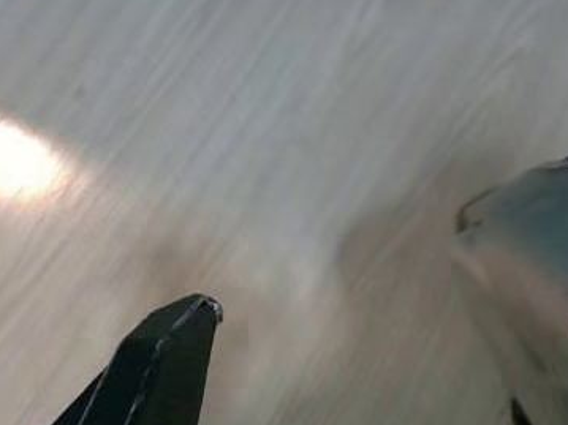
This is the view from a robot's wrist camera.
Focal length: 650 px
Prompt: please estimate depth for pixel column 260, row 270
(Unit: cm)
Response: It's 52.0 cm away.

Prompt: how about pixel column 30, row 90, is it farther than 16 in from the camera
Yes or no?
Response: yes

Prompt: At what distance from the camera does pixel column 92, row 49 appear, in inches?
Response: It's 23.6 in away.

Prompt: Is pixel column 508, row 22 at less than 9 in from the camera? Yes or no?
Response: no

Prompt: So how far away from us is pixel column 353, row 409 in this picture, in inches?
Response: Maybe 18.7 in.

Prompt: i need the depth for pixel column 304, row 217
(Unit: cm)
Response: The depth is 52.6 cm.

